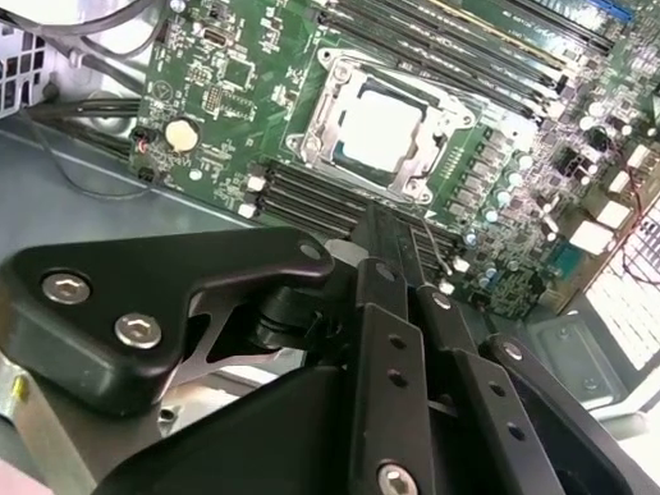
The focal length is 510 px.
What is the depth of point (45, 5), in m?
0.215
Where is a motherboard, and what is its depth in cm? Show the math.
Location: (471, 100)
Edges: (136, 142), (655, 142)
Size in pixels = 655 − 136 = 519 px
Physical size ≈ 32.7 cm
Distance from the camera = focal length × physical size / size in pixels = 510 × 32.7 / 519 = 32.1 cm
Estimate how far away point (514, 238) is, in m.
0.356
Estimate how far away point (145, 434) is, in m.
0.073
